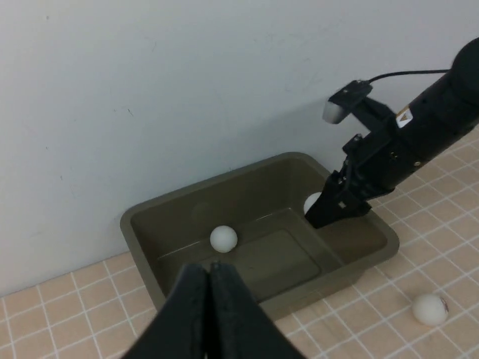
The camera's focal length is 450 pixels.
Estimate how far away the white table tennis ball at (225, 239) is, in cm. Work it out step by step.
Actual span: about 4.0 cm
Endpoints: (210, 239), (237, 239)
Apparent span = 237 - 210 = 27 px
Depth = focal length * actual span / apparent span = 450 * 4.0 / 27 = 66.7 cm
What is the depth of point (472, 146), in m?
0.85
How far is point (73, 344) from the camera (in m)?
0.57
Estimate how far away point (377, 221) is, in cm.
58.1
